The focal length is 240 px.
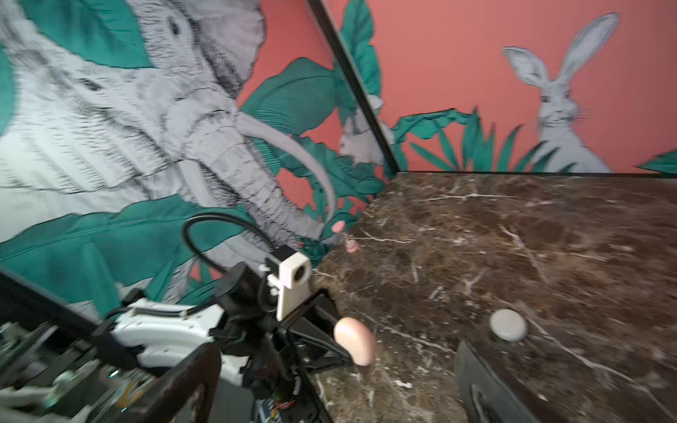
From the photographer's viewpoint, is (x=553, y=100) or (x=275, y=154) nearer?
(x=553, y=100)

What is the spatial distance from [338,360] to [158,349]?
34.8 centimetres

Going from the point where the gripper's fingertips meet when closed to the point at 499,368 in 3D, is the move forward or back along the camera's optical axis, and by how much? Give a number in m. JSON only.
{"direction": "back", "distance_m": 0.022}

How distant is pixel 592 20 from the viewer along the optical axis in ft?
1.330

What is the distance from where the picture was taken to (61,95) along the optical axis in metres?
0.497

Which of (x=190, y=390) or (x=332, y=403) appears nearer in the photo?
(x=190, y=390)

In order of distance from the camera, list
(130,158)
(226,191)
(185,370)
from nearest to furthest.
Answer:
1. (185,370)
2. (130,158)
3. (226,191)

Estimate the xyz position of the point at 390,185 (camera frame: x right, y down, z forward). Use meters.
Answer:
(0.219, -0.127, 0.954)

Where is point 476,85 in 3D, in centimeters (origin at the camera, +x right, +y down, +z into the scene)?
(35.4, -31.8, 59.8)

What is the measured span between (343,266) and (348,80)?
0.617 m

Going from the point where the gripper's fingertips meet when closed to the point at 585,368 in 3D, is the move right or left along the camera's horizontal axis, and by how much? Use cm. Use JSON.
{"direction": "right", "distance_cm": 34.7}

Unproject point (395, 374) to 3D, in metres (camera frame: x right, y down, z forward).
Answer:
(0.114, 0.280, 0.456)

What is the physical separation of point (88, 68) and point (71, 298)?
49.0cm

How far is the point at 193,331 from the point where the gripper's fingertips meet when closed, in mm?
383

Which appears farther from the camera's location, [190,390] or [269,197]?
[269,197]

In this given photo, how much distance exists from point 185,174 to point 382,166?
0.711 m

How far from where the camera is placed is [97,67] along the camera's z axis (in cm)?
51.6

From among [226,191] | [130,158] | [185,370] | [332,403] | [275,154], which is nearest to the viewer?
[185,370]

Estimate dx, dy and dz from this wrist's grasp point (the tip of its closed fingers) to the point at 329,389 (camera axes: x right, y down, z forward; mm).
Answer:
(-12, 291, 414)

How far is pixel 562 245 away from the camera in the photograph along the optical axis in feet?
1.478

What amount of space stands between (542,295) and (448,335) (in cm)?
17.3

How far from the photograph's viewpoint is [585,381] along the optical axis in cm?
31.8

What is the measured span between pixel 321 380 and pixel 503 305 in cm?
40.3

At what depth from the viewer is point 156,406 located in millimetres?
62

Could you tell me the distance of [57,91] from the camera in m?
0.492

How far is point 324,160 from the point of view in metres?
0.855

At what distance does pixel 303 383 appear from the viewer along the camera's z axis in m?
0.533
